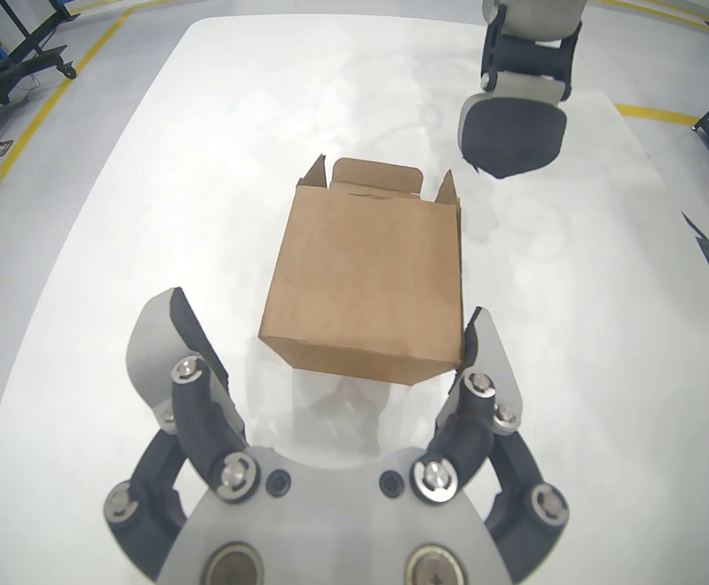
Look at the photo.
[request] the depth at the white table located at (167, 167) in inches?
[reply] I'd estimate 9.9 in.
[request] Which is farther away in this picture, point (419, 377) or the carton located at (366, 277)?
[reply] That would be point (419, 377).
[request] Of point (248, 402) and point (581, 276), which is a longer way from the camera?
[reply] The more distant is point (581, 276).
